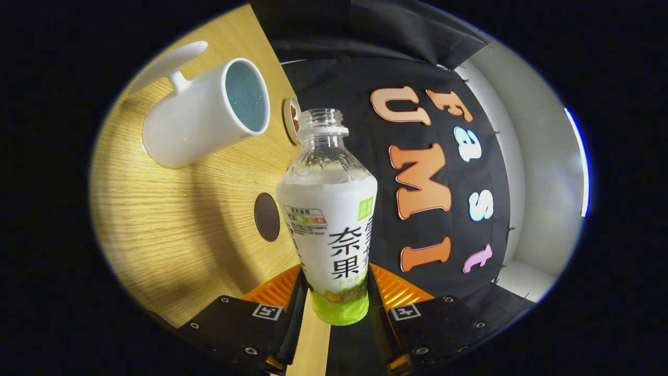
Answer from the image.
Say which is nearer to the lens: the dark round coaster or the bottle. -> bottle
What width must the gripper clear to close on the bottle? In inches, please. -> 1.9
